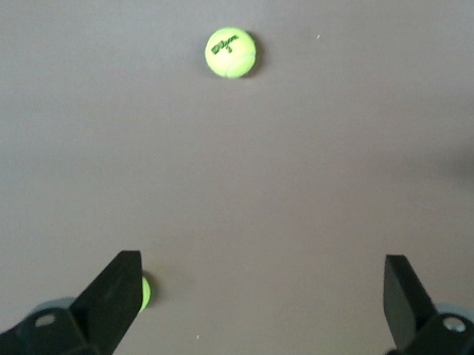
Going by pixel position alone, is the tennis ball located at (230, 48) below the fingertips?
No.
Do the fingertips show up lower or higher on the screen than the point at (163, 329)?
In the picture, the fingertips appear higher than the point at (163, 329).
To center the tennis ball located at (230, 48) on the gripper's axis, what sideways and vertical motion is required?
In the gripper's own frame, pointing the fingers straight at the tennis ball located at (230, 48) calls for a shift of 68 mm left and 126 mm up.
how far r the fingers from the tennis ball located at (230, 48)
The fingertips are 417 mm from the tennis ball located at (230, 48).
